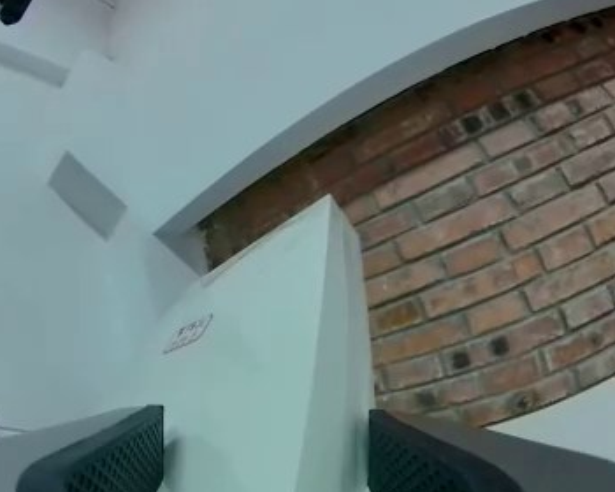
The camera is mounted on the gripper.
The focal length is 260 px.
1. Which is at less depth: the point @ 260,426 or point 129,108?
the point @ 260,426
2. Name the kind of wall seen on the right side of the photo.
A weathered brick wall
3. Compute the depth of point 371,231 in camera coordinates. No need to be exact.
about 0.55 m
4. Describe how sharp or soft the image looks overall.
Somewhat soft, with little fine detail
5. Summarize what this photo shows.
A large, pale, flat-sided object with a small reddish printed mark stands between two dark, textured gripper fingers. Behind it are white walls and a curved-edged opening showing old brickwork. The view is tilted.
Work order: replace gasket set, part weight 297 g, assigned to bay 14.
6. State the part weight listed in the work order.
The listed part weight is 297 g.
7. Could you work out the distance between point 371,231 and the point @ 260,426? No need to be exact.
about 0.50 m
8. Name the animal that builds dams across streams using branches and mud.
The beaver
